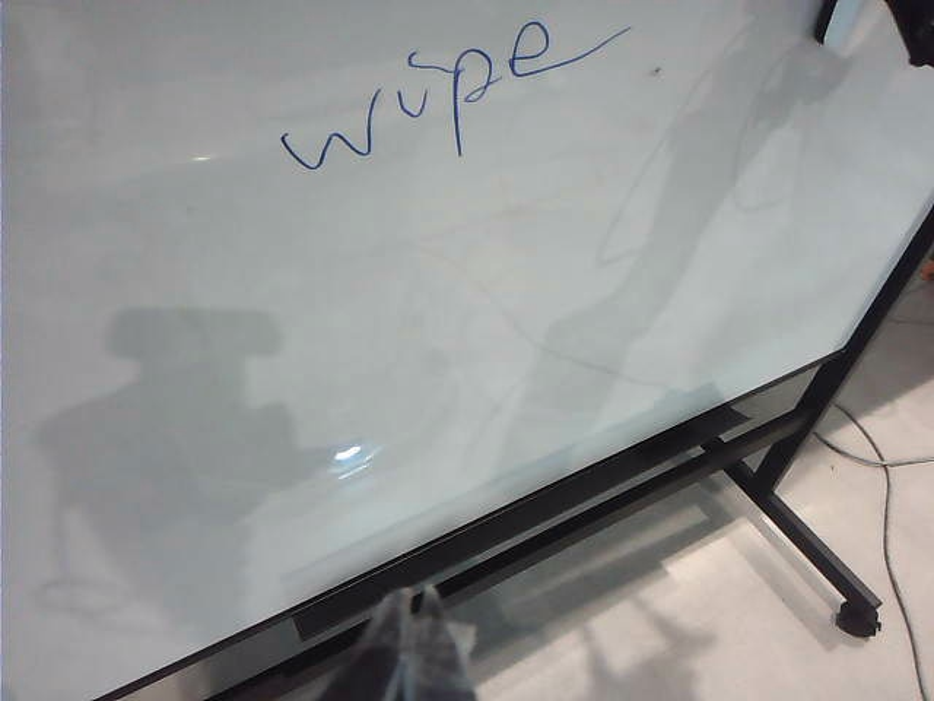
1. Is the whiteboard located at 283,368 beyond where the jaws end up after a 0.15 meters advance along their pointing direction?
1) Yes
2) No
1
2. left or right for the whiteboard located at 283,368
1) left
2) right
1
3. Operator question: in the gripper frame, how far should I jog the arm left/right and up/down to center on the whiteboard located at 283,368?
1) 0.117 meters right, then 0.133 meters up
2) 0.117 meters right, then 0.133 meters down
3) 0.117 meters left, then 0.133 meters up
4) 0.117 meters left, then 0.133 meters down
4
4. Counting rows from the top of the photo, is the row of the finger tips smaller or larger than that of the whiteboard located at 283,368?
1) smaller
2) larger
2
